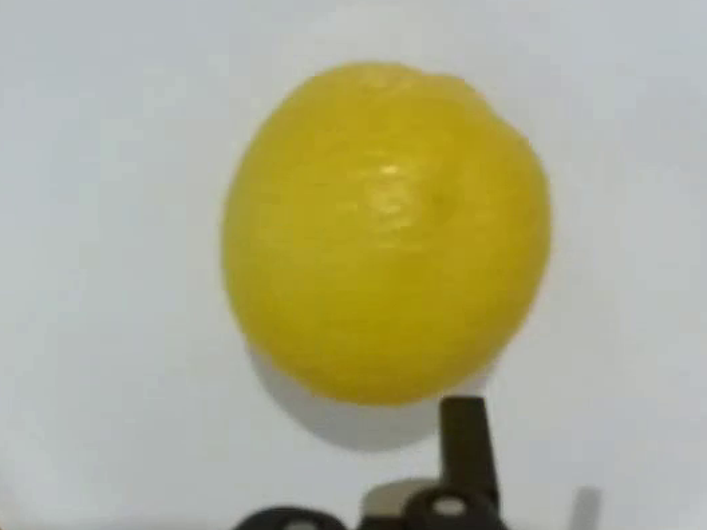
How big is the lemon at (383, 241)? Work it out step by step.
Real span ≈ 6.7 cm
Opposite edges: (349, 400), (421, 71)
Span in pixels = √((421 − 349)² + (400 − 71)²) = 337 px
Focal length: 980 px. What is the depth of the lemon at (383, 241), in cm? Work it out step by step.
Distance = focal length × real span / span in pixels = 980 × 6.7 / 337 = 19.5 cm
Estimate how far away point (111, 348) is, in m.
0.249
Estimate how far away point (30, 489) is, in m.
0.261
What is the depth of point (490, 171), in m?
0.188
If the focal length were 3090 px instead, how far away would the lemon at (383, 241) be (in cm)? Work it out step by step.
Distance = focal length × real span / span in pixels = 3090 × 6.7 / 337 = 61.4 cm
